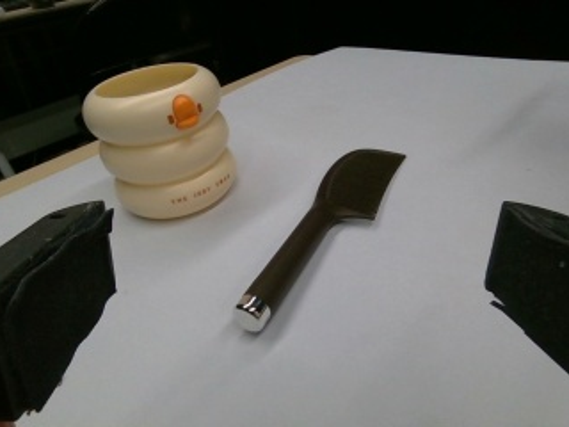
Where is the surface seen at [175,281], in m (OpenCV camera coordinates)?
(-0.070, 0.044, 0.244)

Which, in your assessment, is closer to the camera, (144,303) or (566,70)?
(144,303)

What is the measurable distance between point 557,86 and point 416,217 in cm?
30.7

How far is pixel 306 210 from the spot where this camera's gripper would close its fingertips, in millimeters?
183

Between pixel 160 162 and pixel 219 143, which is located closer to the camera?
pixel 160 162

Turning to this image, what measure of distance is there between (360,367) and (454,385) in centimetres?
4.2

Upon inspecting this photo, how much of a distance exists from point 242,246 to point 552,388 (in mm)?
182

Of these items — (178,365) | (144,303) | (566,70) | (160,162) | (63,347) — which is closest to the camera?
(63,347)

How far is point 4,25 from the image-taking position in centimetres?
89.8

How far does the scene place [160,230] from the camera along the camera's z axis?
0.955 ft

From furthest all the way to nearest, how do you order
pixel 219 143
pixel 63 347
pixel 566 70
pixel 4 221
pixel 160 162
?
pixel 566 70 > pixel 4 221 > pixel 219 143 > pixel 160 162 > pixel 63 347

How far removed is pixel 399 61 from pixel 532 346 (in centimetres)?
49.1

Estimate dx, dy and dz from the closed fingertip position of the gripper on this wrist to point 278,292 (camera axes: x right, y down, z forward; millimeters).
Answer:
(-10, 41, 98)

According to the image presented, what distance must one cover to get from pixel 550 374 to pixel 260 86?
476 mm

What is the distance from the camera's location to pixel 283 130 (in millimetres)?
418

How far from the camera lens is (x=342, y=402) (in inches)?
6.79

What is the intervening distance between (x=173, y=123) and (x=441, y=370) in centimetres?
21.3

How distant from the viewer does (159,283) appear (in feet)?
0.803

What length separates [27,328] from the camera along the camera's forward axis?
0.062 meters

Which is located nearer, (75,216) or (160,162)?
(75,216)

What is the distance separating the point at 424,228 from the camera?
264 millimetres

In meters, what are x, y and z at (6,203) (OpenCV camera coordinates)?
(-0.268, -0.009, 0.361)

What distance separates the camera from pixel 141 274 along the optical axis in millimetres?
252

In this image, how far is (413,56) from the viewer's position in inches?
23.38

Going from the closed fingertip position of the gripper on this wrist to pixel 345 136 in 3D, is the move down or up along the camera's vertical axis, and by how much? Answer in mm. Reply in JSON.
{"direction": "up", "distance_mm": 80}

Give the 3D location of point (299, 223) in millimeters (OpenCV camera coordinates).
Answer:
(10, 6, 257)

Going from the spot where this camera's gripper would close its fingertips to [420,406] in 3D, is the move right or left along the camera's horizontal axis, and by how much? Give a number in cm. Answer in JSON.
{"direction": "right", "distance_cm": 5.3}
